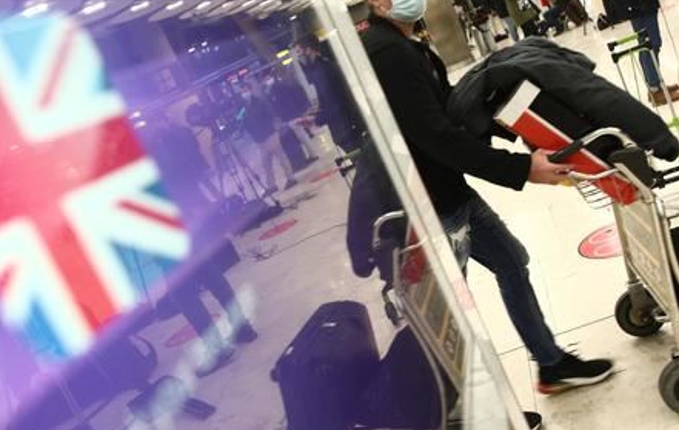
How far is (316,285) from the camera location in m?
1.27

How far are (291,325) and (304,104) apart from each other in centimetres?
44

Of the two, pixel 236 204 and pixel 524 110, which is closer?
pixel 236 204

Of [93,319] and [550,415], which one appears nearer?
[93,319]

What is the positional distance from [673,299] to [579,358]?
22.6 inches

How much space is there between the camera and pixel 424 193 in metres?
1.44

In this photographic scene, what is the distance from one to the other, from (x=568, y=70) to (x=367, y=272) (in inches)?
33.5

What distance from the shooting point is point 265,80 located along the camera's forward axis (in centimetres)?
114

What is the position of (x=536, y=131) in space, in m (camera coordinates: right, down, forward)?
(0.57, -0.24, 1.80)

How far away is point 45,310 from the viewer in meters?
0.52

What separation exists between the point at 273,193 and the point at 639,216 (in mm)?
1345

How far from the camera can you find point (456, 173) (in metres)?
2.10

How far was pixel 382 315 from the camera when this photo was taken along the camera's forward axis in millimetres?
1562

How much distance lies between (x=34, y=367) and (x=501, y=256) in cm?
190

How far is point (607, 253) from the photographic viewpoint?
312 cm

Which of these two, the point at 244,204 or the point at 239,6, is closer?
the point at 244,204

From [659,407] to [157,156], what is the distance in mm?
1886

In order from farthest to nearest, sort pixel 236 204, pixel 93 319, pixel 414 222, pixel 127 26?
pixel 414 222
pixel 236 204
pixel 127 26
pixel 93 319

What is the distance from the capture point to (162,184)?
715 mm

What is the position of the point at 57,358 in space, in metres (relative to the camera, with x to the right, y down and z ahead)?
(-0.22, 0.11, 0.53)

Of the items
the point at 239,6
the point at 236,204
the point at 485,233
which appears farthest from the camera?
the point at 485,233

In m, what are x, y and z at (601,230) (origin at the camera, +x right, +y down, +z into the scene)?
(1.43, 0.09, 3.43)

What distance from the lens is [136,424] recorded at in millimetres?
656
